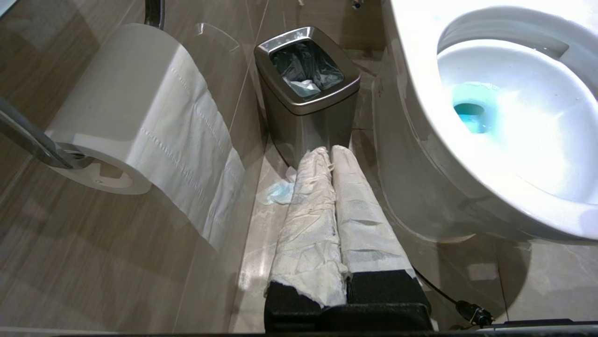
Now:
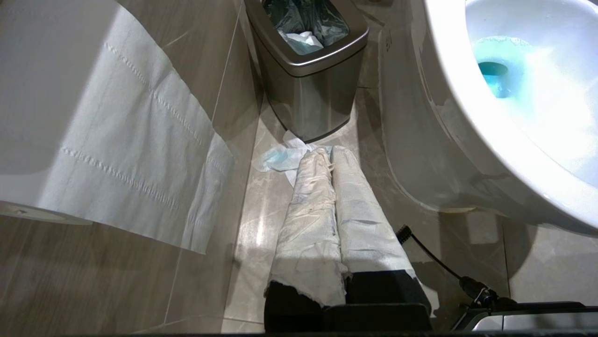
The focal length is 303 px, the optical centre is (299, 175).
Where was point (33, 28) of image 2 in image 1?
[129, 55]
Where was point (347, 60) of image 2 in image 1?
[343, 102]
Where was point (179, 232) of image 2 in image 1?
[202, 220]
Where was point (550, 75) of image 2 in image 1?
[519, 113]
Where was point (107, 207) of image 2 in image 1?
[162, 176]
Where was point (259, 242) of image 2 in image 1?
[261, 272]
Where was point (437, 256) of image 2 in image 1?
[436, 285]
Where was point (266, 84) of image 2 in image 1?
[272, 124]
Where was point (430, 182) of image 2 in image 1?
[423, 212]
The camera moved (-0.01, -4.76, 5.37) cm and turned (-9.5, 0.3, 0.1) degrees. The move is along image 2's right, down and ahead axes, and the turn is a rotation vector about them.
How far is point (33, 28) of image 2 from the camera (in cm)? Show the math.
In image 1: (129, 55)
Lens distortion: small
Corrected for the turn = (129, 55) rotated by (9.5, -0.3, -0.1) degrees = (112, -8)
Shift in x = 112 - 33 = 79 px
Pixels from centre = 112 - 299 = -187 px
Depth = (focal length * move right - pixels from centre * move ahead) / shift = (303 * (-0.01) - (-187) * 5.37) / 79 = (-3.03 - (-1004.19)) / 79 = 1001.16 / 79 = 12.7 cm
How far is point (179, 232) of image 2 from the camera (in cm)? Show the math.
In image 1: (202, 220)
Lens distortion: small
Corrected for the turn = (202, 220) rotated by (9.5, -0.3, -0.1) degrees = (201, 170)
Shift in y = 170 - 232 = -62 px
Pixels from centre = 170 - 175 = -5 px
Depth = (focal length * move down - pixels from centre * move ahead) / shift = (303 * (-4.76) - (-5) * 5.37) / (-62) = (-1442.28 - (-26.85)) / (-62) = -1415.43 / (-62) = 22.8 cm
